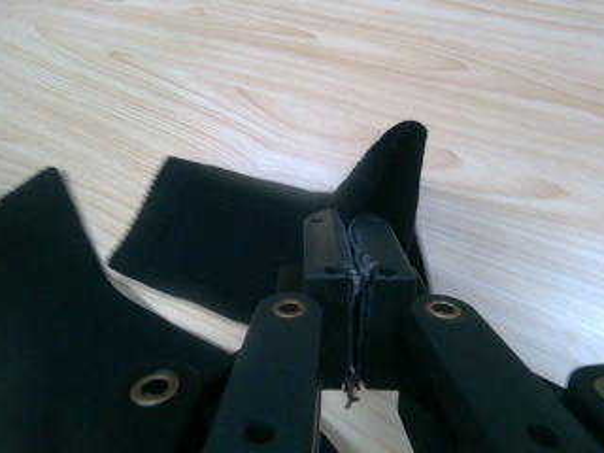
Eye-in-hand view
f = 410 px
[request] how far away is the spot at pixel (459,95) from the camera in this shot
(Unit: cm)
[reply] roughly 22.6 cm
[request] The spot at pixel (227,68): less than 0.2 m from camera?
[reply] no
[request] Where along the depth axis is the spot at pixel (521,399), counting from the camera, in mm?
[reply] roughly 52 mm
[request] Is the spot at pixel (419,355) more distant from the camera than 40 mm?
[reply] yes
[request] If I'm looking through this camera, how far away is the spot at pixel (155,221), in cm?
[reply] roughly 22.1 cm
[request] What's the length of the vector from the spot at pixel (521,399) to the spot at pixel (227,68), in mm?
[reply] roughly 263 mm
